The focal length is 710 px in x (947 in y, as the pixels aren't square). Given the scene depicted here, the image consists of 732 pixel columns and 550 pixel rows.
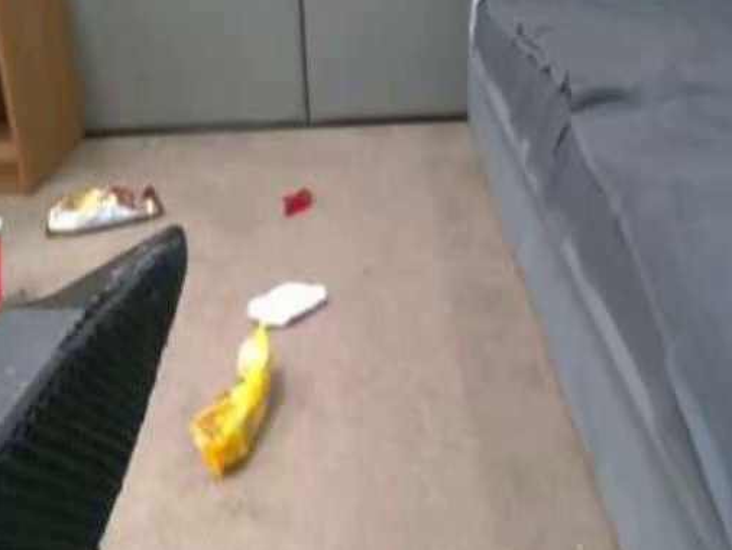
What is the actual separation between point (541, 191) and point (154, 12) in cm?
123.2

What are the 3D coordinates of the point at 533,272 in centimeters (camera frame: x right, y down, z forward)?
(25.6, -0.3, 106.2)

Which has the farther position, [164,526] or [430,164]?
[430,164]

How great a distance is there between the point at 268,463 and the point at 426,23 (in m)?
1.177

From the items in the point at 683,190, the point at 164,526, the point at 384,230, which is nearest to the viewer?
the point at 683,190

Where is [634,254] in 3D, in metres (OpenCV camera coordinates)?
(0.225, -0.013, 0.573)

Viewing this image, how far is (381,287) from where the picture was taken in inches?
45.57

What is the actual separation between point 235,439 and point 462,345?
0.348 metres

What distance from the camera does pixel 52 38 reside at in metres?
1.653

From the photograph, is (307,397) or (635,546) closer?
(635,546)

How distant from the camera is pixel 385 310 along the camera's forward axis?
3.619 feet

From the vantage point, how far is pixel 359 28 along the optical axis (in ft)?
5.911

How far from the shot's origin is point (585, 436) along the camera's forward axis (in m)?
0.827

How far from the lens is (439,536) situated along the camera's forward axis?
2.466ft

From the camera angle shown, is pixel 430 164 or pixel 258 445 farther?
pixel 430 164

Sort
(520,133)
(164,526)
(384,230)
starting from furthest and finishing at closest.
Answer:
(384,230)
(520,133)
(164,526)

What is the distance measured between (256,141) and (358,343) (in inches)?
30.37

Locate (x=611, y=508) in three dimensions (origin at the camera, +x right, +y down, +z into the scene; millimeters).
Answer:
(262, 188, 740)

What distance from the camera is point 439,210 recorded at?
4.537 ft

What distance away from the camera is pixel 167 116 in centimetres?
187.5

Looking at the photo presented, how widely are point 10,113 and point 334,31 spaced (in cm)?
74.4

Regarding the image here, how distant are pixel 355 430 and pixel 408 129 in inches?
37.61

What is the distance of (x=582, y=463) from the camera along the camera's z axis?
32.43 inches
